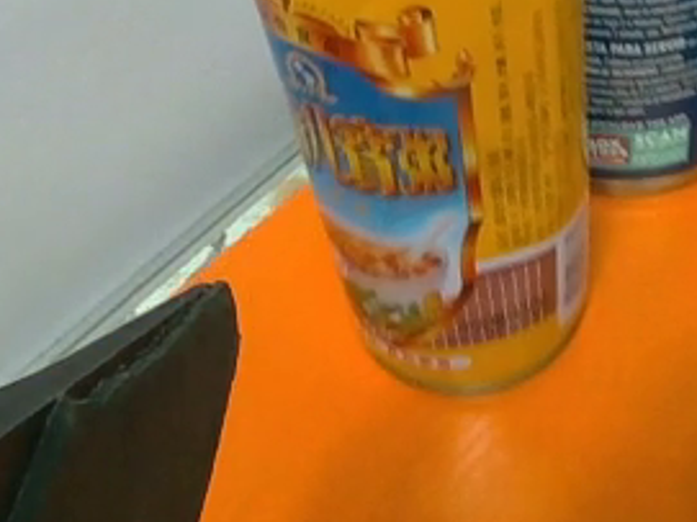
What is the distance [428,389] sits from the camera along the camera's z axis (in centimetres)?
25.7

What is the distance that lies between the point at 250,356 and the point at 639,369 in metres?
0.10

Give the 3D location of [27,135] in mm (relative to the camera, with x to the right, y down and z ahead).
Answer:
(-207, -84, 692)

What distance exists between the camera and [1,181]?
695mm

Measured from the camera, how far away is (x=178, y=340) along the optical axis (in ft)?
0.43

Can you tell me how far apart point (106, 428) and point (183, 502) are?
2.8cm

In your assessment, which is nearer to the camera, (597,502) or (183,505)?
(183,505)

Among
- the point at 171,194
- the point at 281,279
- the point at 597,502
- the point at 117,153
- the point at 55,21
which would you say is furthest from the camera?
the point at 171,194

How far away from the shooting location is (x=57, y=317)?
31.12 inches

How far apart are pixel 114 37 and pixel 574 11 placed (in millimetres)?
567

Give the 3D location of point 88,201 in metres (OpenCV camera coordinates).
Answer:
(-0.183, -0.044, 0.755)

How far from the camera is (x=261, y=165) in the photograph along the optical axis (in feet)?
2.83

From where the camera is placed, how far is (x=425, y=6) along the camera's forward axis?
160 mm

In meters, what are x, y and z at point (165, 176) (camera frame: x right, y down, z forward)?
(-0.136, -0.066, 0.795)

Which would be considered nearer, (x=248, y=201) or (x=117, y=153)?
(x=117, y=153)

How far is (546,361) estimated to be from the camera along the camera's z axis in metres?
0.25

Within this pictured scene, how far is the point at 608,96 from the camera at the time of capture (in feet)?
0.83

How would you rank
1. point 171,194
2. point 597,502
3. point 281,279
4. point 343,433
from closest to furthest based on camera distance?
point 597,502, point 343,433, point 281,279, point 171,194

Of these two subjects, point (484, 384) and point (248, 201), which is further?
point (248, 201)

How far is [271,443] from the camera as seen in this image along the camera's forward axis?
0.26 m

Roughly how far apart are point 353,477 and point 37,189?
52.4 centimetres

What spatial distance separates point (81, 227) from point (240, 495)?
54.3 cm

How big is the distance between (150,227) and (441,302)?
0.61m
